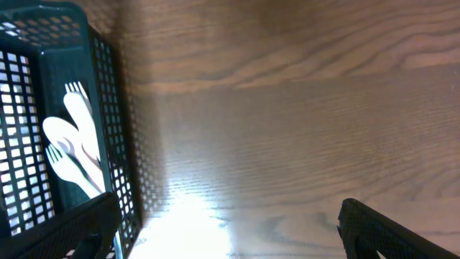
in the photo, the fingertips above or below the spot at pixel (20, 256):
above
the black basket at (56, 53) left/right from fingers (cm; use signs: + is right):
-22.6
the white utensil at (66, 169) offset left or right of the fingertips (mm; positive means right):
-201
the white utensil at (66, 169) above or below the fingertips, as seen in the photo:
above
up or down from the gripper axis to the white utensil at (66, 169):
down
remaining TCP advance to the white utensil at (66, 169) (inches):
6.5
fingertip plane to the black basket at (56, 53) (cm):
24.2
